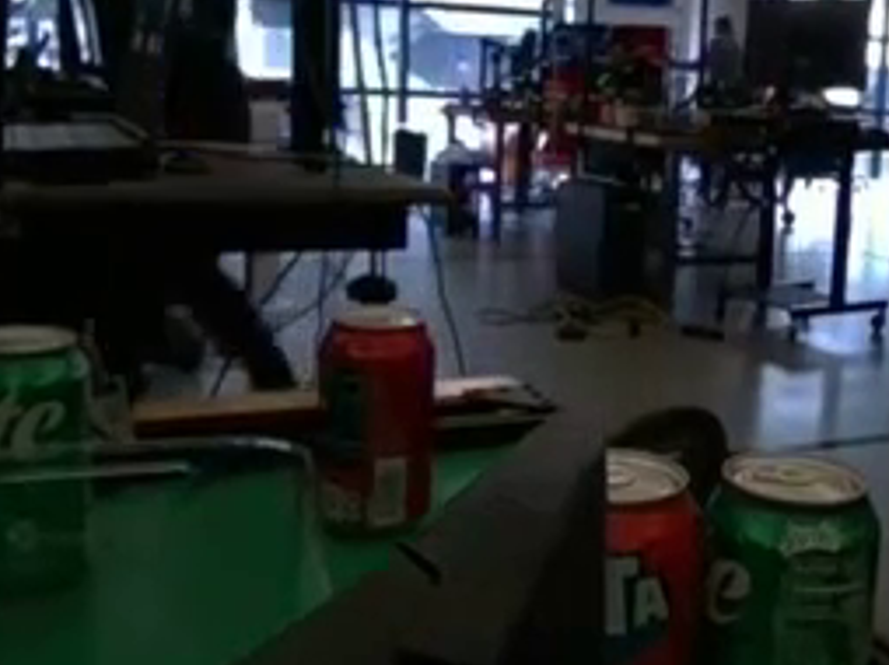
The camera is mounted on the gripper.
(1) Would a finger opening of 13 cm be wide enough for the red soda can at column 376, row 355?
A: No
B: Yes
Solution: B
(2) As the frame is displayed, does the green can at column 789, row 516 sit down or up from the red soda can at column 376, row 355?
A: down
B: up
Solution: A
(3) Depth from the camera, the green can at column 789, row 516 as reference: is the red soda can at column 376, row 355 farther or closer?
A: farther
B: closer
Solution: A
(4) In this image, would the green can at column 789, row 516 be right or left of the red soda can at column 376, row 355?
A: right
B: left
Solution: A
